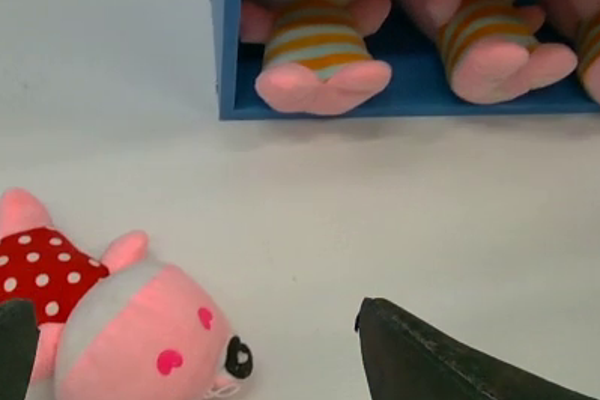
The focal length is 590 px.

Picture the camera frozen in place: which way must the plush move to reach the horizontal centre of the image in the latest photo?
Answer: Right.
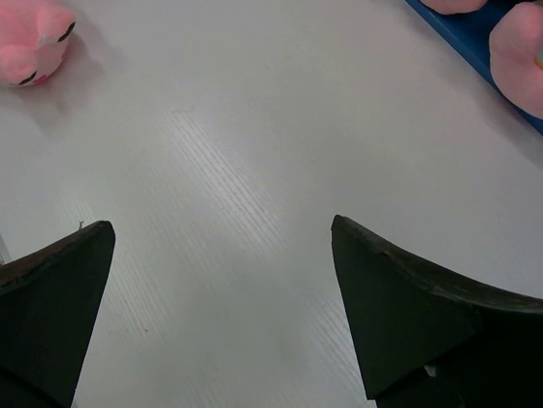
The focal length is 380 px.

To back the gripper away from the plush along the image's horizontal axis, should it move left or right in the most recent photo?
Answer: Right.
